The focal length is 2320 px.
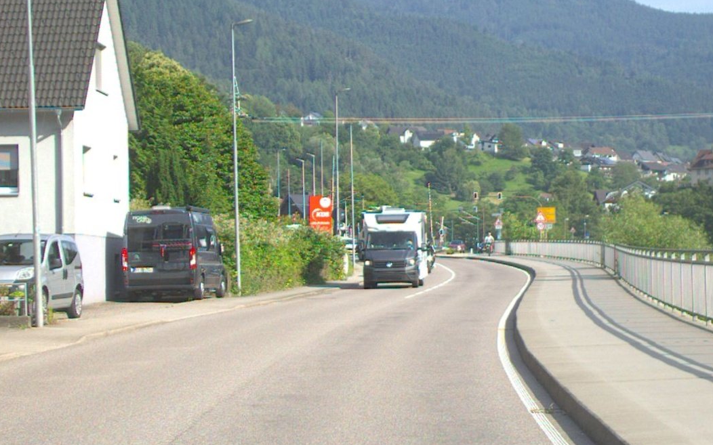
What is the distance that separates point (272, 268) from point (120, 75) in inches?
446

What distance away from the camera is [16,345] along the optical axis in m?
35.4

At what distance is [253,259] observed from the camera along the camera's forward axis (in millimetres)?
69099

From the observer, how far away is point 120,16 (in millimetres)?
60725

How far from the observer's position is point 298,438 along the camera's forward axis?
19.0 meters

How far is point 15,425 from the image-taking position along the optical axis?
20164mm

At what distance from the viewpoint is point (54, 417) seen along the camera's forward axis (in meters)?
21.1

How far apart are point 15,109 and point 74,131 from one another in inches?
62.0

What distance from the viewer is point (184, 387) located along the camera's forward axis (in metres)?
25.9

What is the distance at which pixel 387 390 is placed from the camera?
2543 cm

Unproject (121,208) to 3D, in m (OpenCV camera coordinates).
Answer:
(-6.25, -0.38, 61.92)

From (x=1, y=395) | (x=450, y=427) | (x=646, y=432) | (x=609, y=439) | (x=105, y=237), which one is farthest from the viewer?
(x=105, y=237)

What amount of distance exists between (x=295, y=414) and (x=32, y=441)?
11.8 ft

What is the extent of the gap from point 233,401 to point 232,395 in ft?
3.81

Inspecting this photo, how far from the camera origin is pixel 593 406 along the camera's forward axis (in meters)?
21.1

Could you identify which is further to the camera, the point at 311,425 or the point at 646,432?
the point at 311,425

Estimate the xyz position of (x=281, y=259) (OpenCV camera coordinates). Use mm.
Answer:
(-2389, 1167, 74253)

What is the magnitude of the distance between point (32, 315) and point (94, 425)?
2152cm

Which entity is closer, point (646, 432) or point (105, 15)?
point (646, 432)

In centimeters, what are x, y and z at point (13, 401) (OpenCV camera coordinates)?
(-344, 179, 2322)

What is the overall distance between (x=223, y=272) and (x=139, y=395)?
128ft

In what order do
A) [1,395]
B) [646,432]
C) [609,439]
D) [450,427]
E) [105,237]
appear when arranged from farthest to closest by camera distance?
[105,237] > [1,395] > [450,427] > [609,439] > [646,432]
